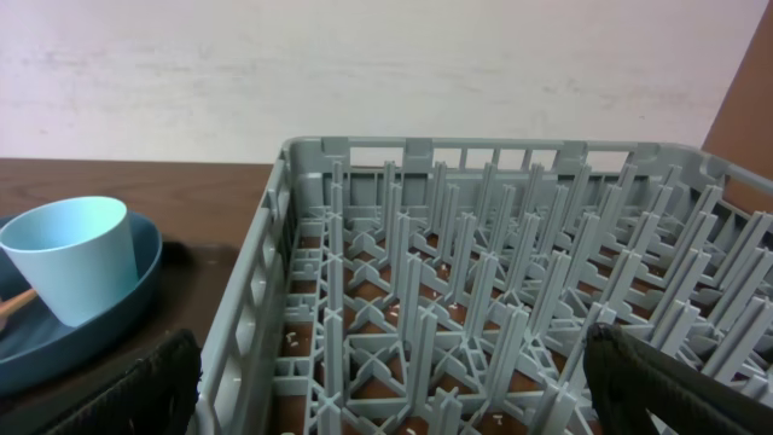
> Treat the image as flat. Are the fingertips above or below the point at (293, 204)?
below
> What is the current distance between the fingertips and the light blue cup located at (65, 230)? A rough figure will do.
327 mm
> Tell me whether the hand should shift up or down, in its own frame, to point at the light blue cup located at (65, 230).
down
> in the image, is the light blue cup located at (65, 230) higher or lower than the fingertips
higher
